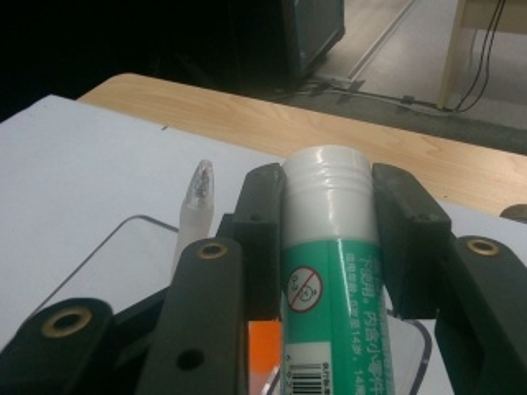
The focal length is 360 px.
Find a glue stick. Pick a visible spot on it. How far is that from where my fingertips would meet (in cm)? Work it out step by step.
Where the fingertips would meet: pixel (328, 224), depth ≈ 11.2 cm
Glue stick: pixel (336, 354), depth ≈ 6.4 cm
Forward = object depth − fingertip depth = 6.4 − 11.2 = -4.8 cm
Right of the fingertips ≈ -0.2 cm
Down from the fingertips ≈ 2.0 cm
Total distance = √(forward² + right² + down²) = √((-4.8)² + (-0.2)² + 2.0²) = 5.2 cm
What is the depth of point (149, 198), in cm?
30.8
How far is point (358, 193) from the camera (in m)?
0.08
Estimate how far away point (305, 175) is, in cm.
8.3
